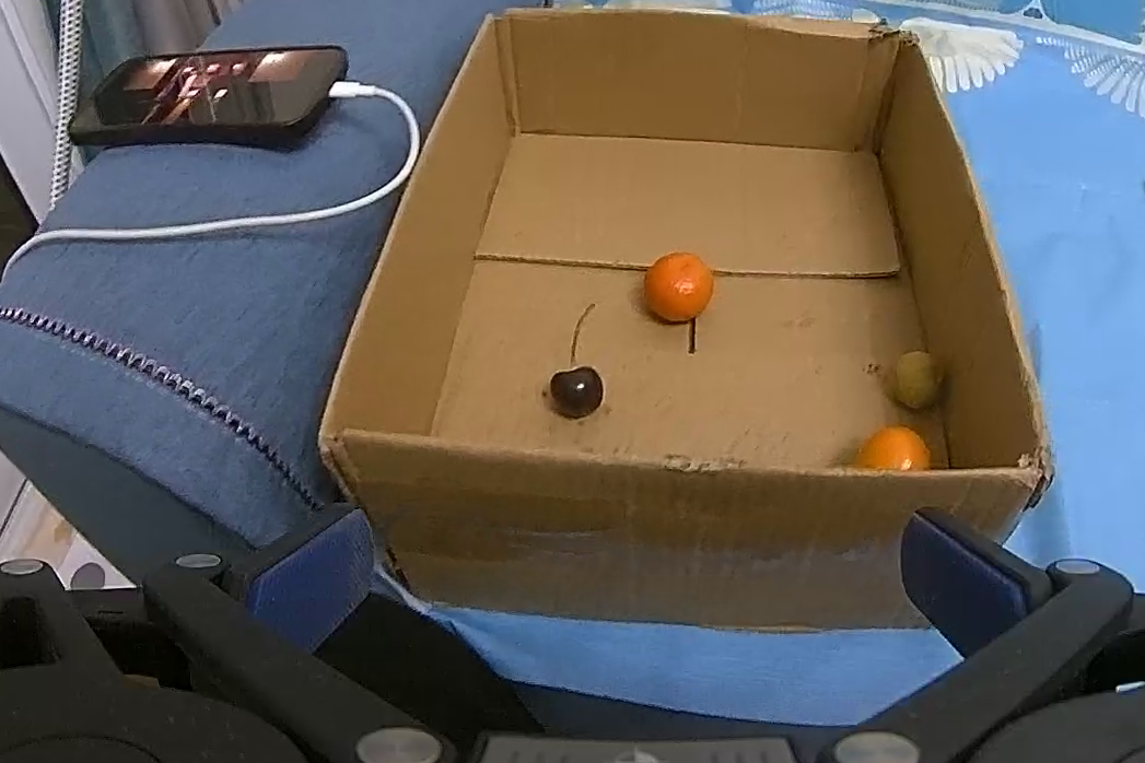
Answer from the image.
> Would the right arm have the shorter reach to the phone, if arms stood at the photo's left and right edges?
No
> If the photo is trimmed a little at a time from the bottom, which of the orange cherry located at (679, 284) or the phone gets cut off first?
The orange cherry
> If the phone started tipping sideways toward the orange cherry located at (679, 284), which side of the phone, right or left as the camera sees it, would need a brace?
Right
